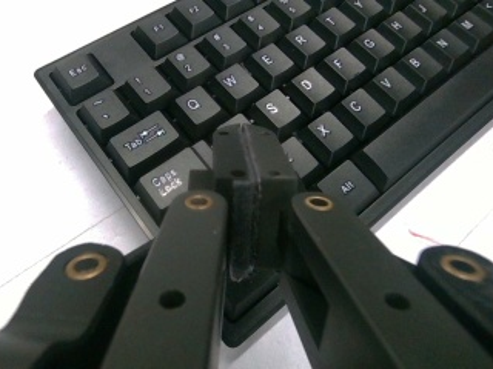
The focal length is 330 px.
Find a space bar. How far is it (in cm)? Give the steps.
Position in the image: (399, 148)
Endpoints: (440, 86), (467, 118)
Apparent span = √((467 - 440)² + (118 - 86)²) = 42 px
Real span ≈ 1.7 cm
Distance from the camera = focal length × real span / apparent span = 330 × 1.7 / 42 = 13.4 cm
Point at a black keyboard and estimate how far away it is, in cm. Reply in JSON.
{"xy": [375, 80], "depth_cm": 13.5}
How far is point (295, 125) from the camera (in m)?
0.13
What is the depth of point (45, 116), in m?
0.14
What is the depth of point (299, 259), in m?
0.07
